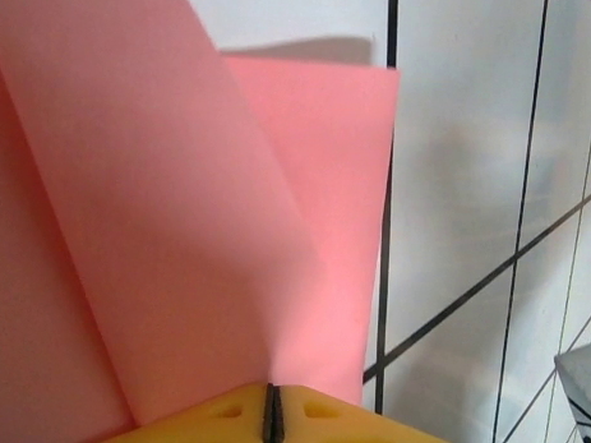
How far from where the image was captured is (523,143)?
0.611 ft

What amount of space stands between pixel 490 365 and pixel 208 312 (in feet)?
0.53

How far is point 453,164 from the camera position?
0.473 feet

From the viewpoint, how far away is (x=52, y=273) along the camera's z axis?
0.06m

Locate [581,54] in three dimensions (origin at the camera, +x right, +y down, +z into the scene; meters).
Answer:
(0.122, -0.072, 0.222)

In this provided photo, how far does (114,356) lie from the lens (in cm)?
7.0

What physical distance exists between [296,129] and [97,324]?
47 mm

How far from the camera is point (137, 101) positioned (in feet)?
0.21

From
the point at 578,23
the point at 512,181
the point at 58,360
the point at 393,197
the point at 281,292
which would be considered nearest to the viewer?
the point at 58,360

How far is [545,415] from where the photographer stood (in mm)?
307

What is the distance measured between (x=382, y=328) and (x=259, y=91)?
73mm

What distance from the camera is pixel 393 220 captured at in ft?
0.41

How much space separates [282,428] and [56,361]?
0.107ft

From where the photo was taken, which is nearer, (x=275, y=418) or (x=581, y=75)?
(x=275, y=418)

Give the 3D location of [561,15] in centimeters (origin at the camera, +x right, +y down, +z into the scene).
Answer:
(9.8, -7.6, 19.2)

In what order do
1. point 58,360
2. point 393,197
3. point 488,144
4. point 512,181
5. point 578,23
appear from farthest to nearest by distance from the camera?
point 578,23
point 512,181
point 488,144
point 393,197
point 58,360

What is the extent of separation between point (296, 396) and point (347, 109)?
5.4 cm

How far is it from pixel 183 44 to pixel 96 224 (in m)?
0.03

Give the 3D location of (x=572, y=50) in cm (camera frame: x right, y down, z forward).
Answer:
(11.3, -7.0, 21.1)

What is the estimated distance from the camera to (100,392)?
0.227ft

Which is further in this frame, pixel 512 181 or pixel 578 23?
pixel 578 23

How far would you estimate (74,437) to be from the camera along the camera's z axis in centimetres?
6.7
